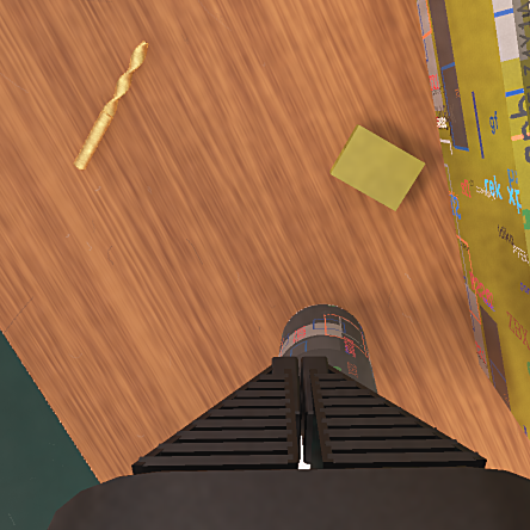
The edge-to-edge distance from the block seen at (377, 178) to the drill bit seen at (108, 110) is 0.122 metres.
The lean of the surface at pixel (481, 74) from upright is 0°.
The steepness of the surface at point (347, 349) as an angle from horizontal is 90°.
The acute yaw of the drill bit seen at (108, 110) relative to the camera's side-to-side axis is 57°.
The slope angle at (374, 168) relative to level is 0°.
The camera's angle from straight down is 17°.
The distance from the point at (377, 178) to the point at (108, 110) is 0.158 metres.
